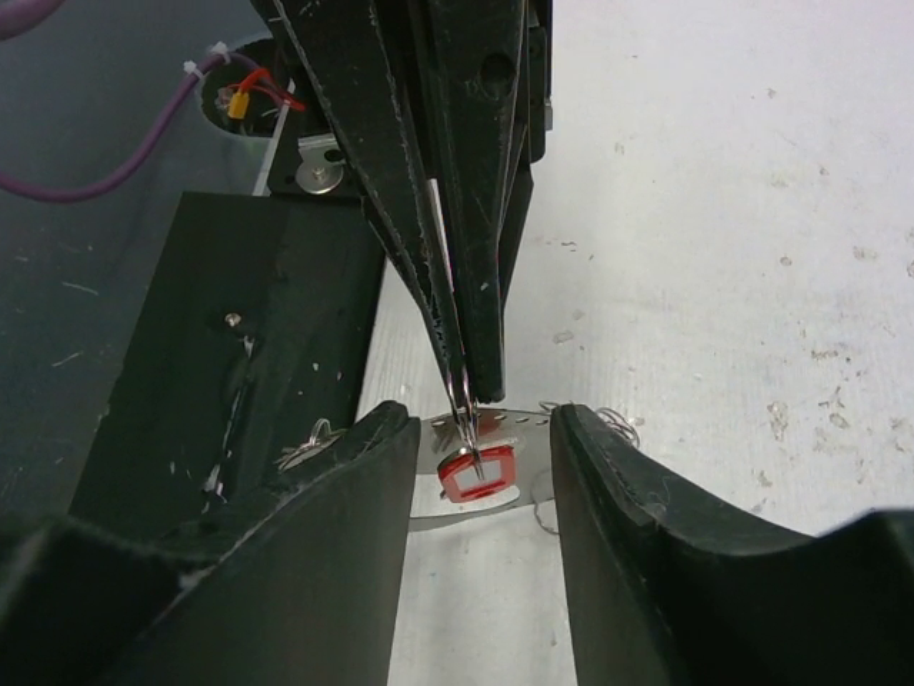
How far left or right of the fingertips is the red tag? (Unit: mm)
left: 5
